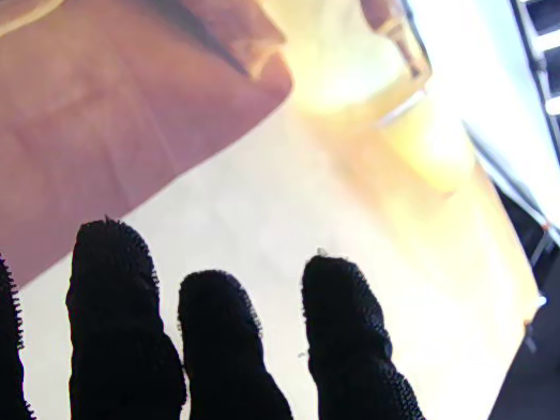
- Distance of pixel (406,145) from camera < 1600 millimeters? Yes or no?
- Yes
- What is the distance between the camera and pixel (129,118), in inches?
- Its depth is about 33.3 inches.
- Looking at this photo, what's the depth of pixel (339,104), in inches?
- Its depth is about 43.0 inches.
